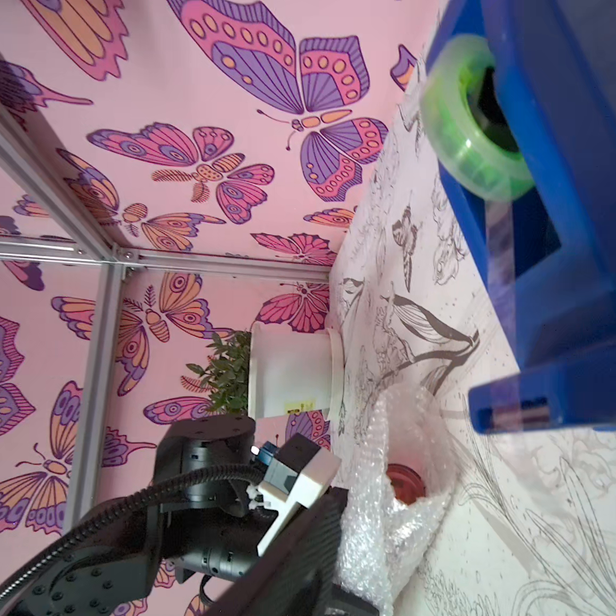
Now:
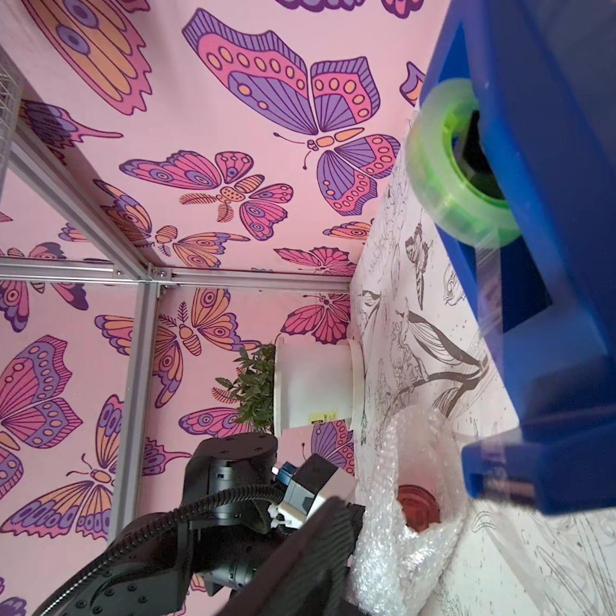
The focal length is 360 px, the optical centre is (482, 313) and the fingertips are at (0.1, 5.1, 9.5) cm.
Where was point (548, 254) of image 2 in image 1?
[560, 196]
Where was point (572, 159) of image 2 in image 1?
[582, 113]
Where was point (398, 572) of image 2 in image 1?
[385, 547]
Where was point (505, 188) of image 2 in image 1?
[520, 137]
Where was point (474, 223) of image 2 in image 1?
[486, 172]
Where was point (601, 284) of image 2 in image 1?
[609, 224]
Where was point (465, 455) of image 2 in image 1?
[473, 397]
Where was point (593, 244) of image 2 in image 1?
[601, 190]
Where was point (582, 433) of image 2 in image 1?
[590, 356]
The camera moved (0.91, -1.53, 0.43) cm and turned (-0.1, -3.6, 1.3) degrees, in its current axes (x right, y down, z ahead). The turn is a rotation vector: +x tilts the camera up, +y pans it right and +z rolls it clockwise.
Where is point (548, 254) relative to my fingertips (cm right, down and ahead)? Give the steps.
In image 1: (560, 196)
Lens distortion: small
Corrected for the turn = (560, 196) rotated by (0.1, 3.6, -1.3) degrees = (581, 191)
Parallax in y = 191 − 254 = -63 px
Pixels from centre = 191 − 313 = -122 px
Depth = (focal length × move down − pixels from centre × move ahead) ÷ parallax = (360 × (-1.53) − (-122) × 0.43) ÷ (-63) = (-550.8 − (-52.46)) ÷ (-63) = -498.34 ÷ (-63) = 7.9 cm
Right of the camera = (x − centre x) × depth ÷ focal length = (548 − 482) × 7.9 ÷ 360 = 1.4 cm
Down from the camera = (y − centre y) × depth ÷ focal length = (254 − 313) × 7.9 ÷ 360 = -1.3 cm
From the fingertips = (right, down, depth) − fingertips = (1.4, -1.3, 7.9) − (0.1, 5.1, 9.5) = (1.3, -6.4, -1.6) cm
Between the fingers? no
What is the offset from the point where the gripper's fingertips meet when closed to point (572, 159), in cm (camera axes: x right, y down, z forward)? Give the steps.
In image 1: (582, 113)
Lens distortion: small
Corrected for the turn = (582, 113) rotated by (0.1, 3.6, -1.3) degrees = (602, 106)
Parallax in y = 106 − 159 = -53 px
Pixels from centre = 106 − 313 = -207 px
Depth = (focal length × move down − pixels from centre × move ahead) ÷ parallax = (360 × (-1.53) − (-207) × 0.43) ÷ (-53) = (-550.8 − (-89.01)) ÷ (-53) = -461.79 ÷ (-53) = 8.7 cm
Right of the camera ≈ 2.2 cm
Down from the camera ≈ -3.5 cm
From the fingertips = (right, down, depth) − fingertips = (2.2, -3.5, 8.7) − (0.1, 5.1, 9.5) = (2.1, -8.6, -0.8) cm
Between the fingers? no
